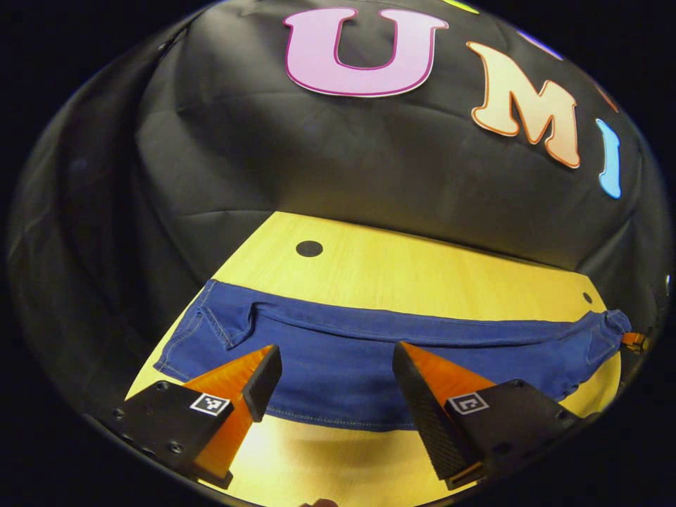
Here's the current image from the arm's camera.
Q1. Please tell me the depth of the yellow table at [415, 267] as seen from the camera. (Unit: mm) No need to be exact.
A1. Approximately 445 millimetres

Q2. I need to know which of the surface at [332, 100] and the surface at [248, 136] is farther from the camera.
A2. The surface at [248, 136]

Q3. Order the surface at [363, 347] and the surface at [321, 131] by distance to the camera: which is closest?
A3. The surface at [363, 347]

